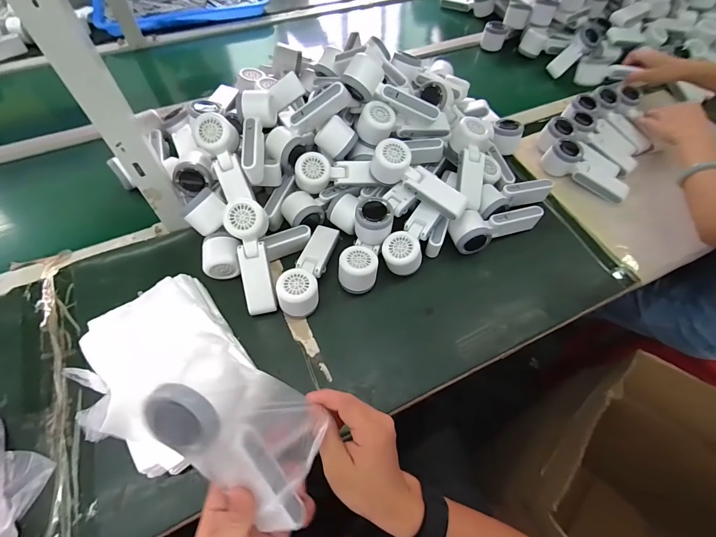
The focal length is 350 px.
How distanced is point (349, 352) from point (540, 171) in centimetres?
53.4

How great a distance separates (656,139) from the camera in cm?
70.5

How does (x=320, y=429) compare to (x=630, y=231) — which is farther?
(x=630, y=231)

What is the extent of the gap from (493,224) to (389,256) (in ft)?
0.616

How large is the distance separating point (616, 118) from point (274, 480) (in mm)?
926

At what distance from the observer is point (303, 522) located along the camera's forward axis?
0.303 meters

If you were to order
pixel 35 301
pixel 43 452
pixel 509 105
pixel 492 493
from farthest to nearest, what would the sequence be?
pixel 509 105 > pixel 492 493 > pixel 35 301 > pixel 43 452

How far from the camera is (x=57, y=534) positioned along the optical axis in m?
0.379

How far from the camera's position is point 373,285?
0.543 m

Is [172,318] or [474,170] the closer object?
[172,318]

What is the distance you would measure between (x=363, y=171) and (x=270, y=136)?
0.163 m

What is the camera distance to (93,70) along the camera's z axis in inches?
15.16

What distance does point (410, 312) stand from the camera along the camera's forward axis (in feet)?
1.751

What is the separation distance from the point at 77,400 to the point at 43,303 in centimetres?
18.4

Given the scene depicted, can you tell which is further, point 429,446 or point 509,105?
point 509,105

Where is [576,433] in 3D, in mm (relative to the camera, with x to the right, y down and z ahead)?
(391, 296, 624)

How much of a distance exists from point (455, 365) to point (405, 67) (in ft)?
1.892

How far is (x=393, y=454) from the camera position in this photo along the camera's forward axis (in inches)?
12.92

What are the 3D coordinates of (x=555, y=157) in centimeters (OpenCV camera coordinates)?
(37.4, -21.0, 66.2)

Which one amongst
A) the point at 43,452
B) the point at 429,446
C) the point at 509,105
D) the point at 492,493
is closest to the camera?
the point at 43,452

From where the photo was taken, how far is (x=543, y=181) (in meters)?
0.635

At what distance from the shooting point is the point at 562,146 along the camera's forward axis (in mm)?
658

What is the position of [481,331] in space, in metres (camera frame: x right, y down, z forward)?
(0.188, 0.096, 0.530)
